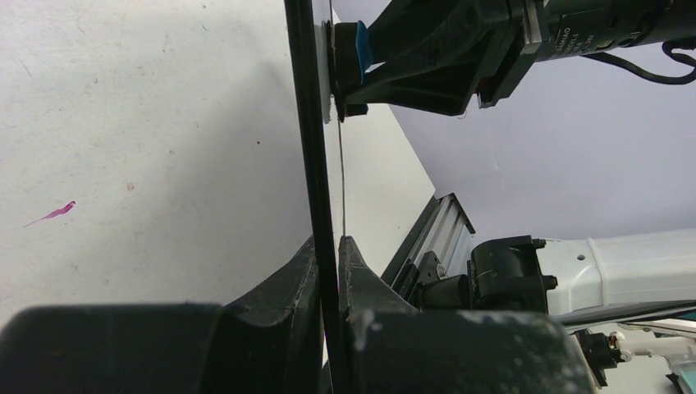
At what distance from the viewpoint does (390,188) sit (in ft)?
1.660

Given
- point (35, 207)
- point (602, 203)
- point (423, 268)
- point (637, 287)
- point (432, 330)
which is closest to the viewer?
point (432, 330)

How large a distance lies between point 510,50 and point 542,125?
481 millimetres

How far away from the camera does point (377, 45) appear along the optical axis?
0.227 m

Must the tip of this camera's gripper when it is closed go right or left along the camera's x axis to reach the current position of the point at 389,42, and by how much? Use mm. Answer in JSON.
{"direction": "right", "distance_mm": 33}

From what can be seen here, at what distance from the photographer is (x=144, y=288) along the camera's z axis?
211 mm

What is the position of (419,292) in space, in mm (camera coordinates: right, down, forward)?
(90, 111, 431)

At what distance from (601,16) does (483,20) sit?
0.226 feet

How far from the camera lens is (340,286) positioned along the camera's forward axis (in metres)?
0.094

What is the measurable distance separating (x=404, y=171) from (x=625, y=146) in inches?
13.66

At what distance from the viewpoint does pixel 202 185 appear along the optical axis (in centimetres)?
27.0

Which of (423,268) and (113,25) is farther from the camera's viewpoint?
(423,268)

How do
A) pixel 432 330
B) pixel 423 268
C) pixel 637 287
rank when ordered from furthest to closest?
pixel 423 268, pixel 637 287, pixel 432 330

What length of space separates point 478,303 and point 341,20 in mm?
526

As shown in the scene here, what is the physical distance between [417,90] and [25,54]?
23.7 centimetres

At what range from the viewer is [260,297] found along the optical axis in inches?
3.23

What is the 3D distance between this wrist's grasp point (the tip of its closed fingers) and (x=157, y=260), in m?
0.137

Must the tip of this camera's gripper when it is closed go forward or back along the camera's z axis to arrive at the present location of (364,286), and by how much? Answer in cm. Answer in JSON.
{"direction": "back", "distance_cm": 5.9}

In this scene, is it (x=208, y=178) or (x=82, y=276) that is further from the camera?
(x=208, y=178)

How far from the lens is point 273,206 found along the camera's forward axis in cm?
31.9

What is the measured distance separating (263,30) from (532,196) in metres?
0.522

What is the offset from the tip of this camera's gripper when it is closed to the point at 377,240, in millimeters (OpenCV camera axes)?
(43, 30, 280)

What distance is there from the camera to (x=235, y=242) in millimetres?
274

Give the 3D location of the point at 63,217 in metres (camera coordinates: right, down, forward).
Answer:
(-0.155, 0.009, 0.193)

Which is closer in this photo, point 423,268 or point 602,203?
point 423,268

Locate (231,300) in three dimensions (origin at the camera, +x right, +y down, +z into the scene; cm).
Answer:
(-8.2, 7.0, 25.2)

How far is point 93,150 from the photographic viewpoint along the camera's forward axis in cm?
21.9
